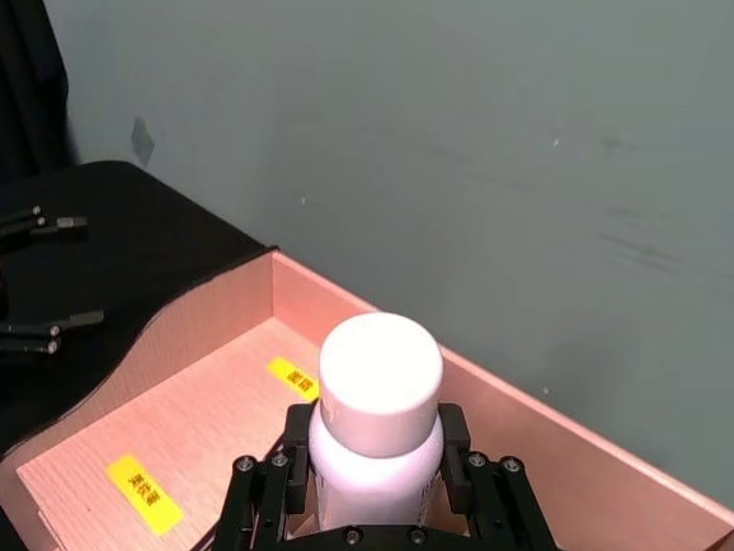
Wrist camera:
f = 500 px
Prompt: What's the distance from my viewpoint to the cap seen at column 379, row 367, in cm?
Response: 13.1

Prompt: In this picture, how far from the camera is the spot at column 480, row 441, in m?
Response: 0.268

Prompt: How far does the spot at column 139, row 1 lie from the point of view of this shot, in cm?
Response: 57.7

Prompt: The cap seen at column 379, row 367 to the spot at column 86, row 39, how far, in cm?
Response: 78.9

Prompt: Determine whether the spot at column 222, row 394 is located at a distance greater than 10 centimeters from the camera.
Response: Yes

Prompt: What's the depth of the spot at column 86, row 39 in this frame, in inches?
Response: 27.5

